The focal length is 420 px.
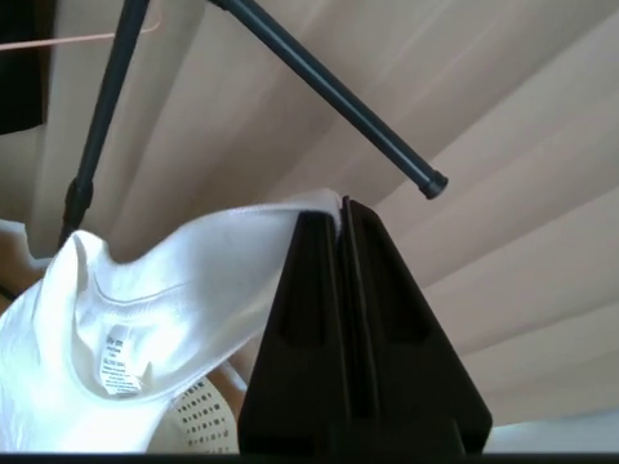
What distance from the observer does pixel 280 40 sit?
328 millimetres

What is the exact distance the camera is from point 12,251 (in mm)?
1225

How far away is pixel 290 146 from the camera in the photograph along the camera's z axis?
744 millimetres

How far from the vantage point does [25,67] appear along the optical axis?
0.686m

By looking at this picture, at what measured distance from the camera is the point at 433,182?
35.8 cm

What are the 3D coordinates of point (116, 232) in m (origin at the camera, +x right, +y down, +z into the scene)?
(-0.504, 0.001, 1.083)

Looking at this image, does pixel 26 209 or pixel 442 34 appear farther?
pixel 26 209

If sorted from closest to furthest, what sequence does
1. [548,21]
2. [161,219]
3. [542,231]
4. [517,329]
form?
1. [548,21]
2. [542,231]
3. [517,329]
4. [161,219]

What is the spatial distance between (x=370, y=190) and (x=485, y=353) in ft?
1.557

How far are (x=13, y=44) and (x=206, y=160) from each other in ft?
1.173

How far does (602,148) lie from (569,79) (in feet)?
0.363

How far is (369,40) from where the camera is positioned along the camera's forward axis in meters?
0.572

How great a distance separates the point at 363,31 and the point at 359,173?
0.235 metres

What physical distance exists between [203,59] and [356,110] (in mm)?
426

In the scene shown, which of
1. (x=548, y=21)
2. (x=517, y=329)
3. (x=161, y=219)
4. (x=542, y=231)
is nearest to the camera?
(x=548, y=21)

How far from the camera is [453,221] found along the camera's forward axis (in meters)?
0.718

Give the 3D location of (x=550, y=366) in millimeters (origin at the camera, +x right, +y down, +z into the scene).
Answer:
(500, 280, 871)

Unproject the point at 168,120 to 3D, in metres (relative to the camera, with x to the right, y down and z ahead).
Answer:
(-0.268, -0.212, 0.788)

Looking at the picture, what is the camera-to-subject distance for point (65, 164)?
3.126 feet

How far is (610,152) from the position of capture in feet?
1.806

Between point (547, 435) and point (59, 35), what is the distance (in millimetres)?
1278

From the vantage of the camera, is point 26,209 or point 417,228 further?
point 26,209

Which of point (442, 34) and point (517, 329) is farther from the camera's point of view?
point (517, 329)
